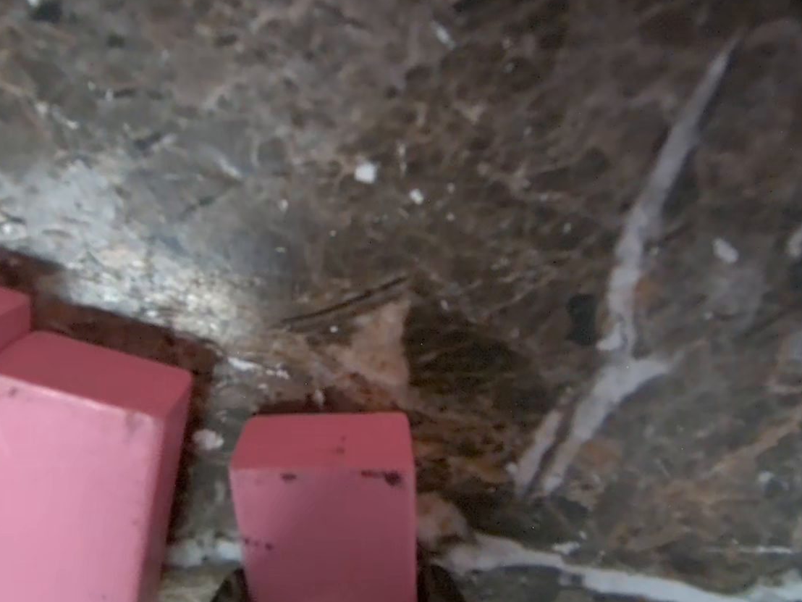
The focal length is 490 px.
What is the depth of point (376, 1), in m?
0.067
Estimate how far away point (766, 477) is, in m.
0.087
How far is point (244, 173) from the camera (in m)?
0.075
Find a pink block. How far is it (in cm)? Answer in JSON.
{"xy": [323, 542], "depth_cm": 7.9}
